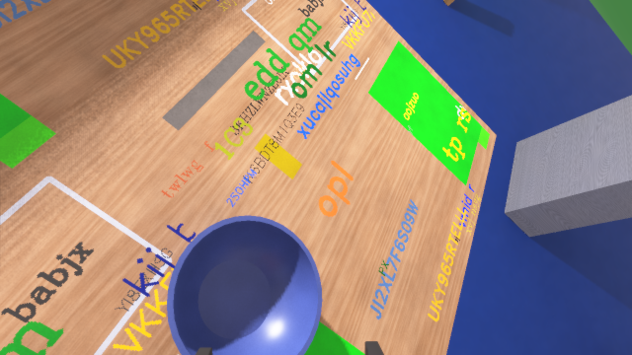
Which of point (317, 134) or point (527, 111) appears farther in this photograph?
point (527, 111)

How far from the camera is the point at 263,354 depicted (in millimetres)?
210

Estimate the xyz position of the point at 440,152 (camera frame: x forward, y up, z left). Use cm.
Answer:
(38.2, 2.6, -12.9)

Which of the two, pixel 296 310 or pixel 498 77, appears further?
pixel 498 77

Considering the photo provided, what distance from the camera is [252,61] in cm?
29.1

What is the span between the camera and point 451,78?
1879 millimetres

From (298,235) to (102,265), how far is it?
0.122 m

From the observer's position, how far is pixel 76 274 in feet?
0.618

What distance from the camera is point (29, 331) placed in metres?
0.172

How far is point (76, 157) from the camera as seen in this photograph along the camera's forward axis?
0.205 metres

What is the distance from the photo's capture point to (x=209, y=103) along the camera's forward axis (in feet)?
0.853

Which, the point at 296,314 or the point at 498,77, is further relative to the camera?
the point at 498,77

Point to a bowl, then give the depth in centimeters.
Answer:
[245, 291], 22.7 centimeters

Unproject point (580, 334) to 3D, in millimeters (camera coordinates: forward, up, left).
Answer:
(1746, -745, -1249)

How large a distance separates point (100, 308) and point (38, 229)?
0.166 ft

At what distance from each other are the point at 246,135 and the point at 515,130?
214.9cm

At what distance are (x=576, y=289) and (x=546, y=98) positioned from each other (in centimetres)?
123.8

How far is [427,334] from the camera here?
29.6 cm
